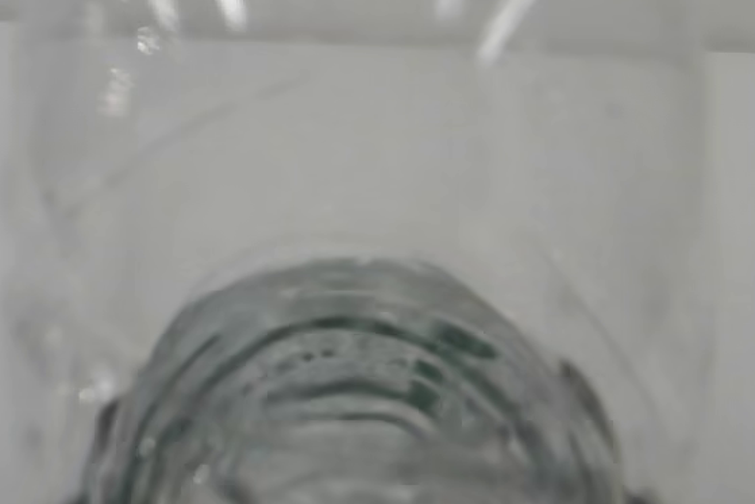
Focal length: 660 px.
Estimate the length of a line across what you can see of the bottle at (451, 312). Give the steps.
Real span: about 22.4 cm
Edge pixels: (7, 312), (712, 312)
Apparent span = 712 - 7 = 705 px
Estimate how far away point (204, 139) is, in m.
0.306
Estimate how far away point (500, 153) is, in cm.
29.0
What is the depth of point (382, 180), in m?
0.277
